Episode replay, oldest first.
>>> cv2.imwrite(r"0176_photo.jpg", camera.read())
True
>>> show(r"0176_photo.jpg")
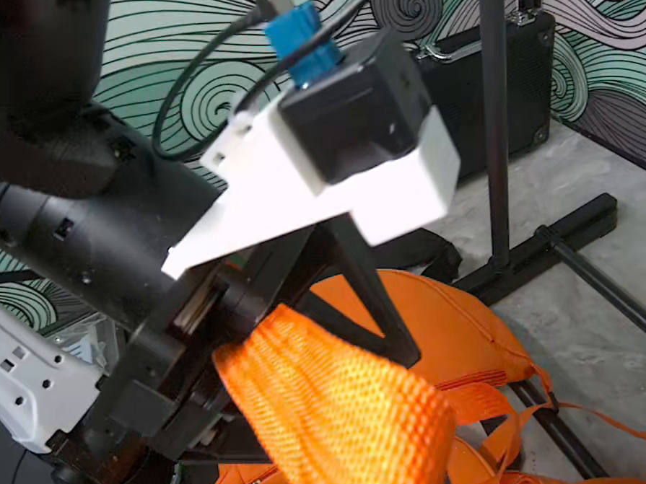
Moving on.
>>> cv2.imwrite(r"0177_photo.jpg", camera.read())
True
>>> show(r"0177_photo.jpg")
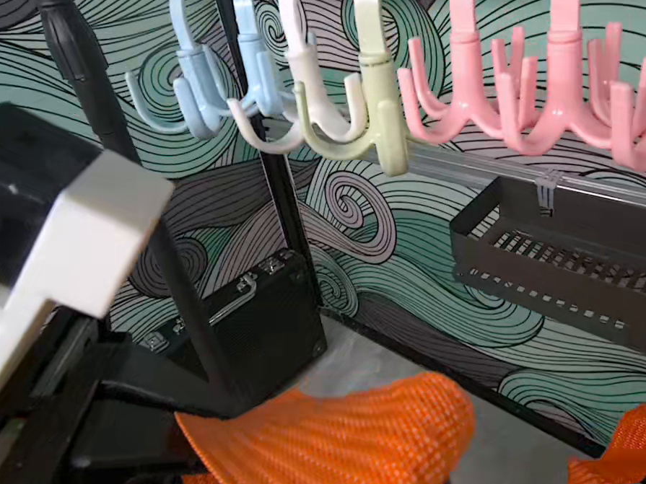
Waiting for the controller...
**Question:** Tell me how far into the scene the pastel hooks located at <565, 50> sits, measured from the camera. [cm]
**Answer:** Depth: 15.4 cm.

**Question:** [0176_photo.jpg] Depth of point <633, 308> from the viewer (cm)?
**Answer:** About 53.0 cm from the camera.

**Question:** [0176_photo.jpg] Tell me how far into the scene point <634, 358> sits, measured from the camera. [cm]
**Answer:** I'd say 49.6 cm.

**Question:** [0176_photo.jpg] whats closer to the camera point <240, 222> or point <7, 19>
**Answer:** I'd say point <7, 19>.

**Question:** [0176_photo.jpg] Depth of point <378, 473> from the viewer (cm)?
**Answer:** About 8.1 cm.

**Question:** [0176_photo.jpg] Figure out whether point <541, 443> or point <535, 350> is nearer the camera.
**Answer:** Point <541, 443> is in front.

